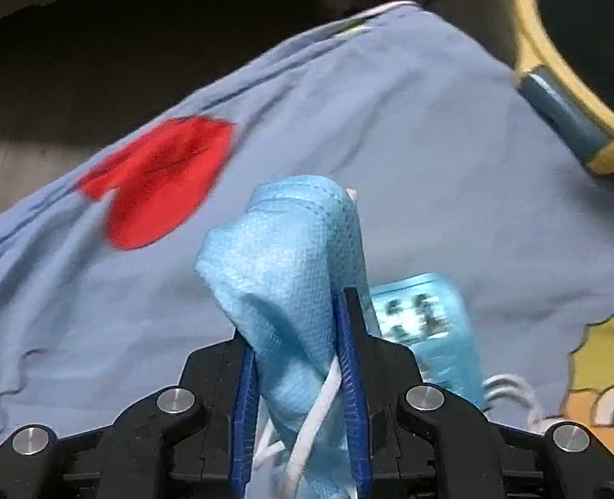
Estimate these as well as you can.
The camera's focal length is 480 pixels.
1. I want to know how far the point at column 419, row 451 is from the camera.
7.1 cm
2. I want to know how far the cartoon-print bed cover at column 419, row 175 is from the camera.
25.1 cm
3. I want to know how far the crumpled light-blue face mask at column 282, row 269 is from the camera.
10.2 cm
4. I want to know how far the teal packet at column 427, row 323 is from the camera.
21.1 cm
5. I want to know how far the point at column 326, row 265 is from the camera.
11.0 cm
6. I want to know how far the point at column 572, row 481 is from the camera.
5.7 cm
